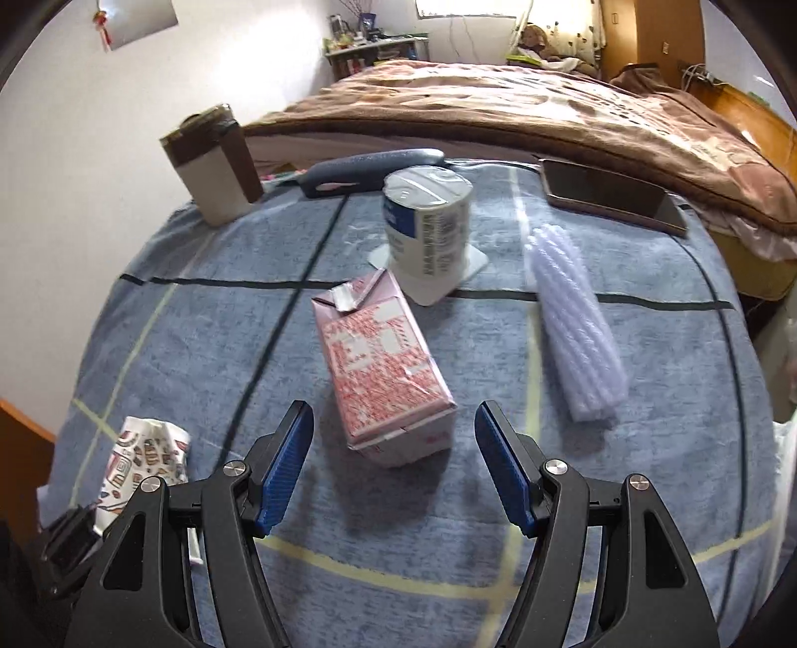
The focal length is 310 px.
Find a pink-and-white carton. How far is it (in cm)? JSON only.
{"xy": [397, 408], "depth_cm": 9.4}
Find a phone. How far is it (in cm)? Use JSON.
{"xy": [591, 190], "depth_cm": 21.5}
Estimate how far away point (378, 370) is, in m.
0.103
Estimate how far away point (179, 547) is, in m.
0.054
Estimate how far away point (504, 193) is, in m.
0.233
